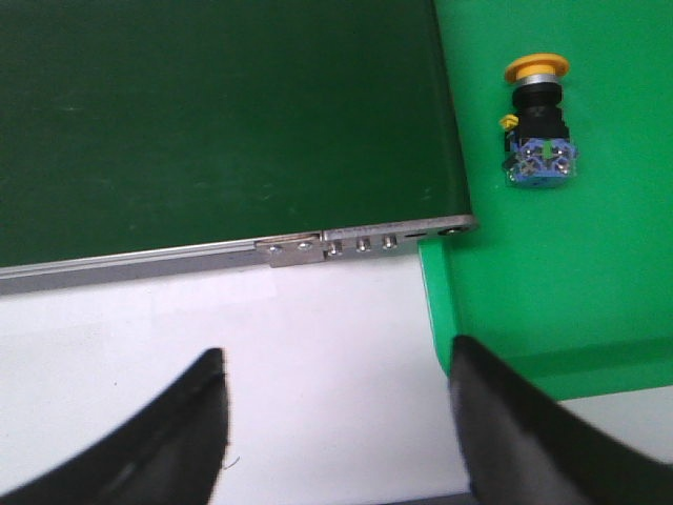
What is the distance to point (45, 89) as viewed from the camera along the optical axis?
0.28m

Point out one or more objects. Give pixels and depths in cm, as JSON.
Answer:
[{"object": "green tray", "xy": [589, 274], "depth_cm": 33.0}, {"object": "white bench", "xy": [263, 316], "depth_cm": 32.7}, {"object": "button", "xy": [538, 125], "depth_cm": 32.1}]

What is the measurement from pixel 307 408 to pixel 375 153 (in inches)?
6.21

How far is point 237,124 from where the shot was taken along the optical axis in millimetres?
276

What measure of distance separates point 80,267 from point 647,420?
32.7 centimetres

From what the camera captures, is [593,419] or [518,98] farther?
[518,98]

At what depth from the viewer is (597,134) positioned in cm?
35.2

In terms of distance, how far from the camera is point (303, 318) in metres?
0.33

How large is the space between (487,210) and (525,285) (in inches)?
2.09

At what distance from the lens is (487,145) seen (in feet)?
1.15

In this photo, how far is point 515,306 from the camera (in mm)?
325

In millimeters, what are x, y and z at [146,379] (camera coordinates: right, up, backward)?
(-115, -85, -320)

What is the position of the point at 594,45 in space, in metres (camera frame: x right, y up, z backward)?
(0.183, 0.136, -0.367)

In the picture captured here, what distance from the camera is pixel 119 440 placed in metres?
0.08

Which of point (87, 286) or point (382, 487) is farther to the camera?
point (87, 286)

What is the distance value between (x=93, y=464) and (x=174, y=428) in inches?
0.69

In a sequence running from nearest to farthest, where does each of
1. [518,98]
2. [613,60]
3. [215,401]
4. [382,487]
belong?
1. [215,401]
2. [382,487]
3. [518,98]
4. [613,60]

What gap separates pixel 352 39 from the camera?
28.8 cm
